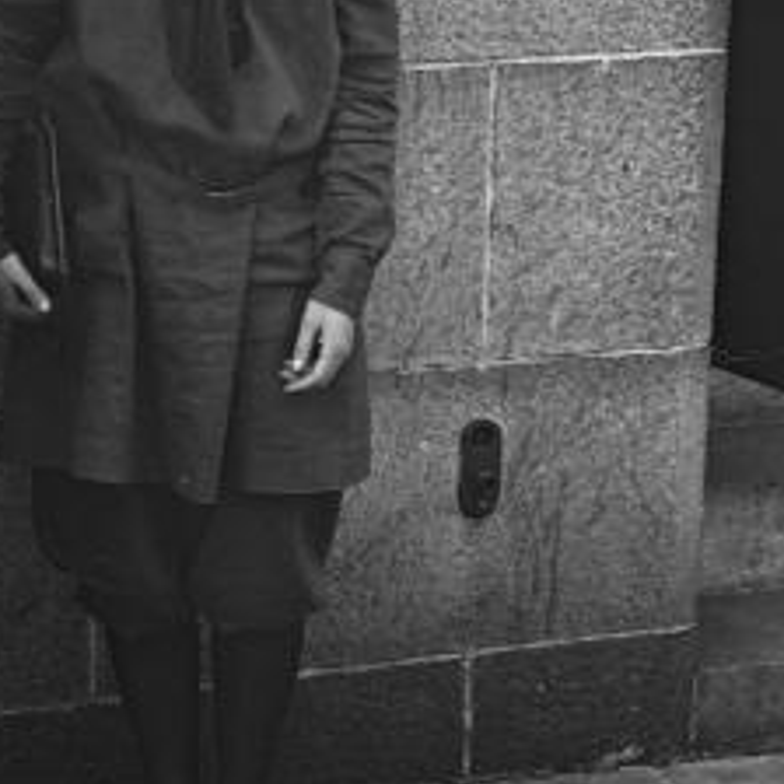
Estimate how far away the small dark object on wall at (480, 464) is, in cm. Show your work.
Edge pixels: (482, 417), (478, 524)
Actual size ≈ 17.5 cm
Size in pixels = √((482 - 478)² + (524 - 417)²) = 107 px
Focal length ≈ 3020 px
Distance = focal length · actual size / size in pixels = 3020 · 17.5 / 107 = 493.9 cm
